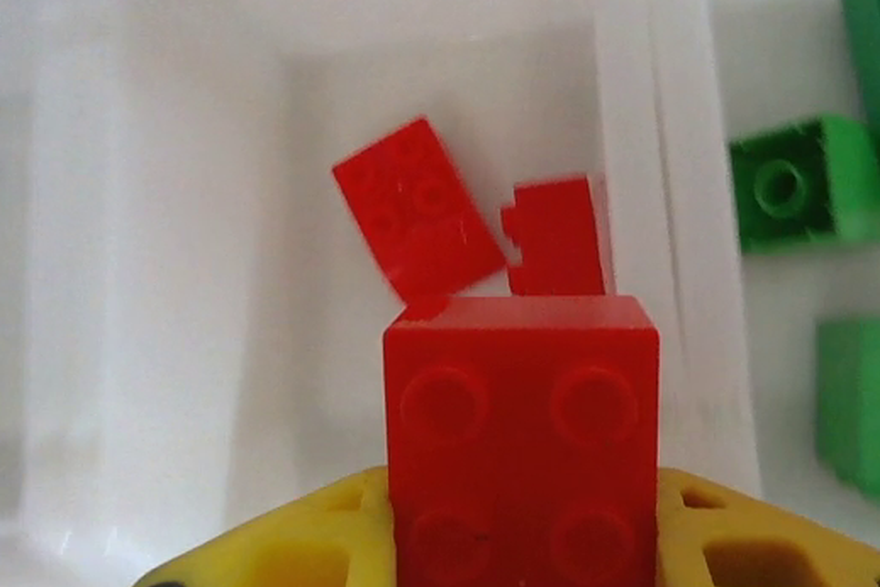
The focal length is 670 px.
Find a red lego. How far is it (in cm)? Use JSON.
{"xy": [521, 399], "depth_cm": 6.9}
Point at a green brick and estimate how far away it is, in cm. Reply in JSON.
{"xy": [807, 175], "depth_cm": 17.2}
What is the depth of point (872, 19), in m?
0.175
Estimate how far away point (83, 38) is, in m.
0.144
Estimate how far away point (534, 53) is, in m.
0.208
